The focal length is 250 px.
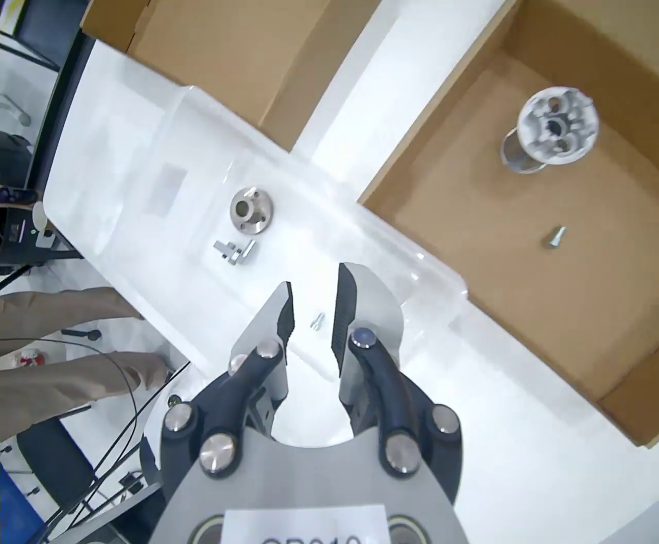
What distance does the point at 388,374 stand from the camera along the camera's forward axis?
2.95 inches

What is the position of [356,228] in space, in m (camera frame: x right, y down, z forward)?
(0.037, -0.044, 0.278)

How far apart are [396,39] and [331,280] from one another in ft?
0.87

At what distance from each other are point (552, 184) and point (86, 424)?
7.219ft

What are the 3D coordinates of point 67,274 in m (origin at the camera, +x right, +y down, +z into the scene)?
(-1.355, 0.030, 1.253)

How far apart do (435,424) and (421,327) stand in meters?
0.22

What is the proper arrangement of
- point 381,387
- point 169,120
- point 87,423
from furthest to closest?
point 87,423, point 169,120, point 381,387

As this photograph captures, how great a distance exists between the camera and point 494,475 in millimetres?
269

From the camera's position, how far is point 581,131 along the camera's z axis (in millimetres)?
164

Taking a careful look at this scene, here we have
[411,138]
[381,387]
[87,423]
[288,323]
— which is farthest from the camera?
[87,423]

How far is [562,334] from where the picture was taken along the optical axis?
22.9 cm

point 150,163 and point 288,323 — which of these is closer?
point 288,323

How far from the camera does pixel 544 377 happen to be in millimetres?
243

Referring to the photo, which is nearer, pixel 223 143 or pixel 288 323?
pixel 288 323

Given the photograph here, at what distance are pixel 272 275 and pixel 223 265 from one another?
72mm

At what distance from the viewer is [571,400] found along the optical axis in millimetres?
238

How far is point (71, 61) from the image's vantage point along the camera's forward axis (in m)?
0.54

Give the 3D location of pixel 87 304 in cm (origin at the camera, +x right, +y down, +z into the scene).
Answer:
(-83.9, 12.7, 85.2)

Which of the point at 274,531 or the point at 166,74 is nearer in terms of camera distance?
the point at 274,531

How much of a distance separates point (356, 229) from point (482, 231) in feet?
0.41

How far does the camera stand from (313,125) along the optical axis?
0.27 meters

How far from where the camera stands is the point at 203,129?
0.24 metres

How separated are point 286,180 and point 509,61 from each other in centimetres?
25.0
